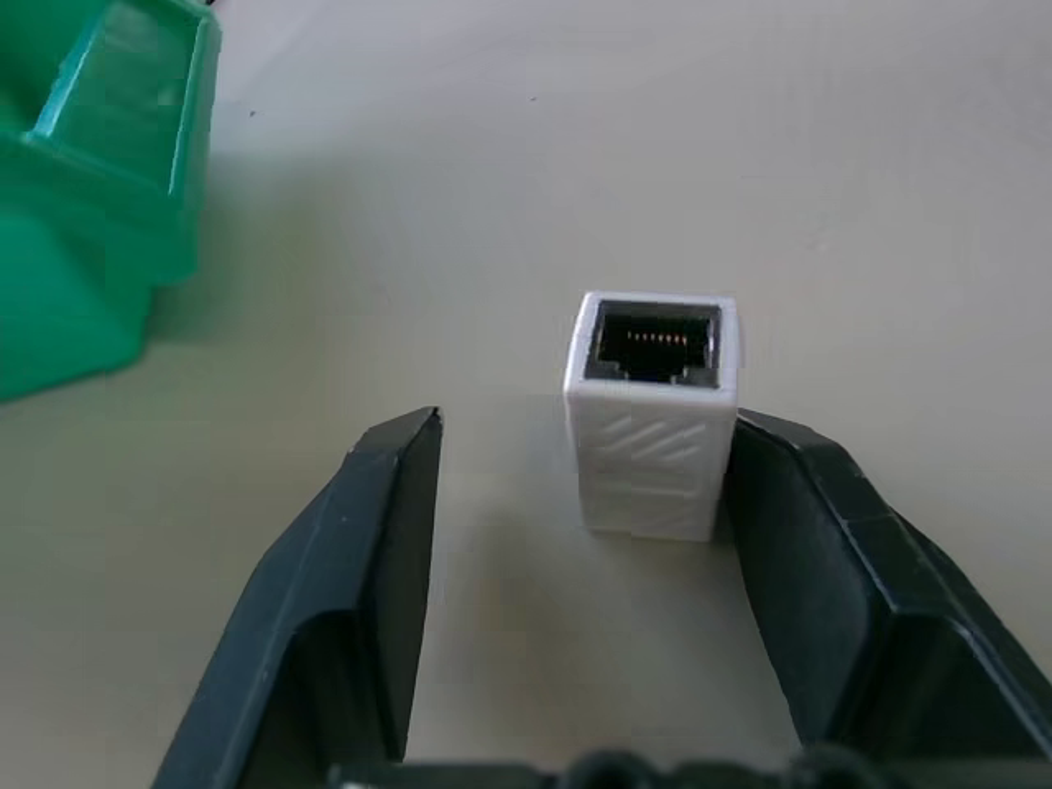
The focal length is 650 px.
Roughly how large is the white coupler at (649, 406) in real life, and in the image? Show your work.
Physical size ≈ 3.6 cm
Edges: (644, 536), (655, 294)
Apparent size = √((655 - 644)² + (536 - 294)²) = 242 px
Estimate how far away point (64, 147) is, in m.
0.102
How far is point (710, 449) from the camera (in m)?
0.082
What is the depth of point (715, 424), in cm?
7.8
